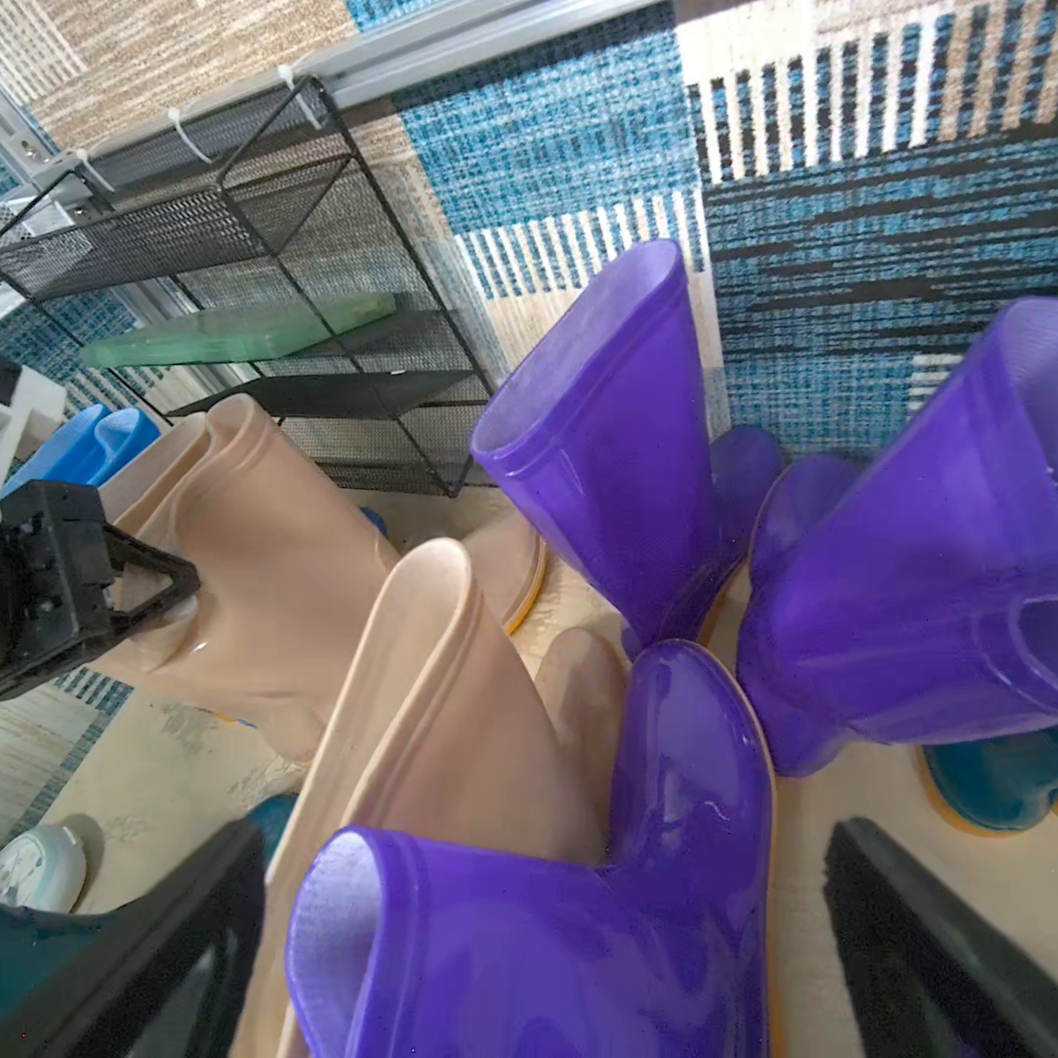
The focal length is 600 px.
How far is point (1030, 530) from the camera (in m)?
0.203
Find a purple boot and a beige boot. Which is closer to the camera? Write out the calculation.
Purple boot: pixel (589, 443), depth ≈ 31.1 cm
Beige boot: pixel (249, 655), depth ≈ 37.7 cm
Depths: 31.1 < 37.7
Answer: purple boot
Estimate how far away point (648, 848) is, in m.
0.319
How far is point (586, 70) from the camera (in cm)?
38.7
